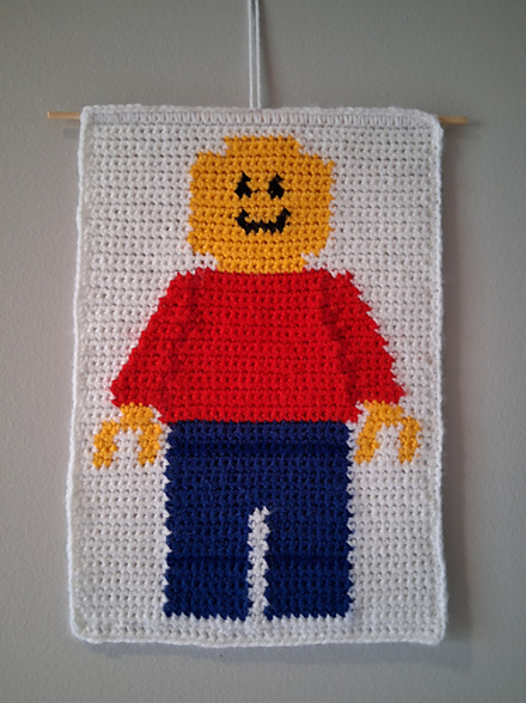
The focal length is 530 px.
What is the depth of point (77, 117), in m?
0.40
